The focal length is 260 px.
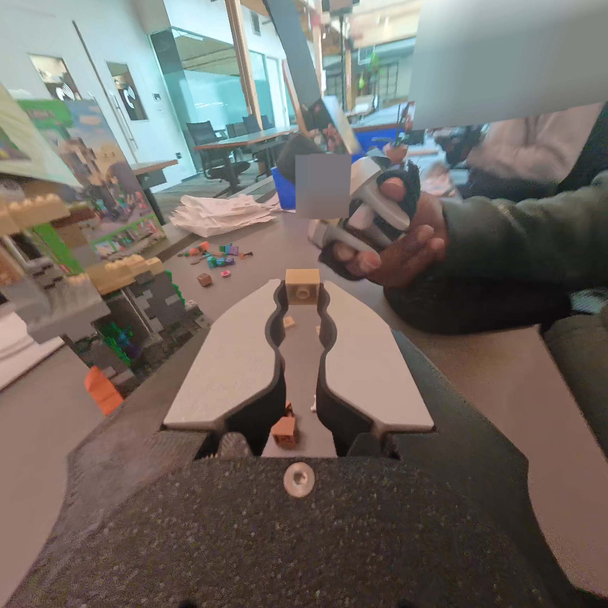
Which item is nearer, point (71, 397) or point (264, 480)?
point (264, 480)

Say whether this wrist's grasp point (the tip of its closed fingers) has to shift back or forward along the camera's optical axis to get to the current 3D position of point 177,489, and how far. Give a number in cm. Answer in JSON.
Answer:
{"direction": "back", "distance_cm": 9.6}

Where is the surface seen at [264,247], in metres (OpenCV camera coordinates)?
(-0.077, -0.111, 0.501)

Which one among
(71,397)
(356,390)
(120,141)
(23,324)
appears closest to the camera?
(356,390)

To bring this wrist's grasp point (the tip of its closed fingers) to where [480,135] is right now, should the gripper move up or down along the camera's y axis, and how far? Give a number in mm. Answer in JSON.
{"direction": "up", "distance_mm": 480}

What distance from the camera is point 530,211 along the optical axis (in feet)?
0.878

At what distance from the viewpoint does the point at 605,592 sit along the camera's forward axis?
0.395 feet

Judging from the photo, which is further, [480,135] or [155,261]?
[480,135]

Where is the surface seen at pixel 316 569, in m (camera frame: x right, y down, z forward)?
(0.002, 0.040, 0.039)

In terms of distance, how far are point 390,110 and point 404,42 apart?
3.094 meters

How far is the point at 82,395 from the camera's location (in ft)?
0.834

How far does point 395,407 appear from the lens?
0.067 m

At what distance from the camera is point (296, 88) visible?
34.72 inches

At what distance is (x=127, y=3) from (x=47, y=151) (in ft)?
21.889

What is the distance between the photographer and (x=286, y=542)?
0.041 metres

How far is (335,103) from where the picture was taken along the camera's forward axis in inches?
40.85

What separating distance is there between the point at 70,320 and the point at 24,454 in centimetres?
12.3

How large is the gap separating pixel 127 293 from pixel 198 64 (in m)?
6.792

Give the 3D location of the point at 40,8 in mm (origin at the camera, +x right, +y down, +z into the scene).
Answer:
(-3431, -3847, 3324)

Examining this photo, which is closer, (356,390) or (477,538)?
(477,538)

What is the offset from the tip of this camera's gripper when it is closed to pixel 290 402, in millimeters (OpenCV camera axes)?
(-9, 88, 58)

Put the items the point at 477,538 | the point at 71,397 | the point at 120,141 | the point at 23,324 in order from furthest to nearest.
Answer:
the point at 120,141
the point at 23,324
the point at 71,397
the point at 477,538

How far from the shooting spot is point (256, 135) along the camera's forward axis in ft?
11.769

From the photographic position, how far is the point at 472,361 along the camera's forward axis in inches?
9.16

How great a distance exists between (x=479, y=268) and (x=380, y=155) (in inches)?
7.03

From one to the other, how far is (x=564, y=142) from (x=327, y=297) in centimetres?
97.5

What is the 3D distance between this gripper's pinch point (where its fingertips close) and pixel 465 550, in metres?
0.117
